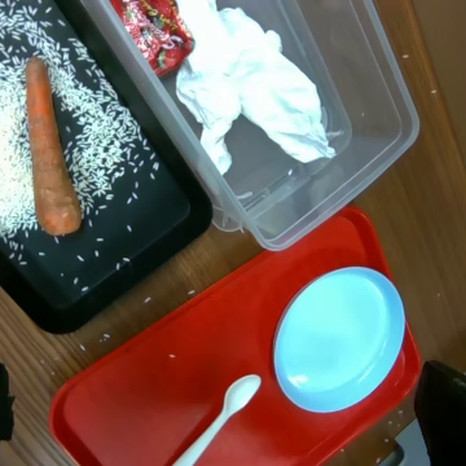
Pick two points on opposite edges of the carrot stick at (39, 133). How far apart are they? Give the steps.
Actual size ≈ 13.0 cm
Endpoints: (26, 78), (64, 234)
Size in pixels = √((64 - 26)² + (234 - 78)²) = 161 px
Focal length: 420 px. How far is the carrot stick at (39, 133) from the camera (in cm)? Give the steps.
Distance from the camera = focal length · actual size / size in pixels = 420 · 13.0 / 161 = 33.9 cm
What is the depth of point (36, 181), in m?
0.344
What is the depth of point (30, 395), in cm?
40.5
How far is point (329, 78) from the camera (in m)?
0.434
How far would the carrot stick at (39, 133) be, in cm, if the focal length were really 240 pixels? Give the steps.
Distance from the camera = focal length · actual size / size in pixels = 240 · 13.0 / 161 = 19.4 cm
